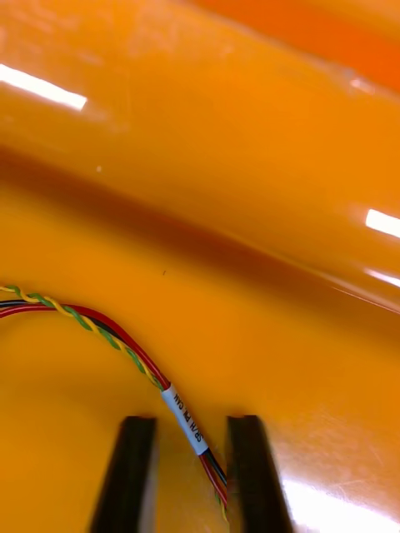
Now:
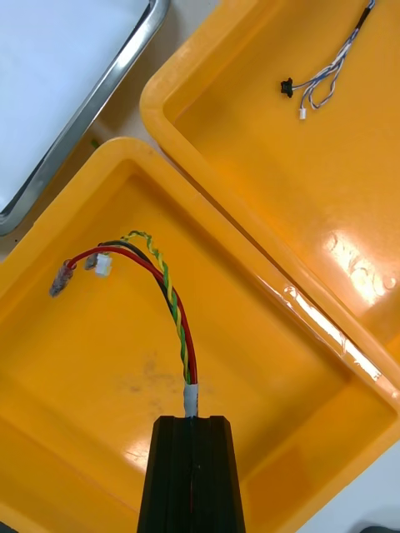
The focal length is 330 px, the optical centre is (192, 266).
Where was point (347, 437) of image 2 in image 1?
out of view
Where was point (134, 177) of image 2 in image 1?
out of view
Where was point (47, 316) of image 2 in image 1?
out of view
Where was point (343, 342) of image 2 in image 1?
out of view
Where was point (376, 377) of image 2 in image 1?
out of view
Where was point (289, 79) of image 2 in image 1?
out of view
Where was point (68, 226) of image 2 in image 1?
out of view
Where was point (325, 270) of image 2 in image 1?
out of view
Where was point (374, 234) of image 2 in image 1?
out of view
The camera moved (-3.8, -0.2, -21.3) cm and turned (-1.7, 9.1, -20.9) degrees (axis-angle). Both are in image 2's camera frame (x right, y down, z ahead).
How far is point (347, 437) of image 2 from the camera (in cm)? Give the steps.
In image 1: out of view, so can't triangulate
Estimated depth ≈ 30.5 cm
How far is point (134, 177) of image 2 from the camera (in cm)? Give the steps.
In image 1: out of view, so can't triangulate
Estimated depth ≈ 28.3 cm
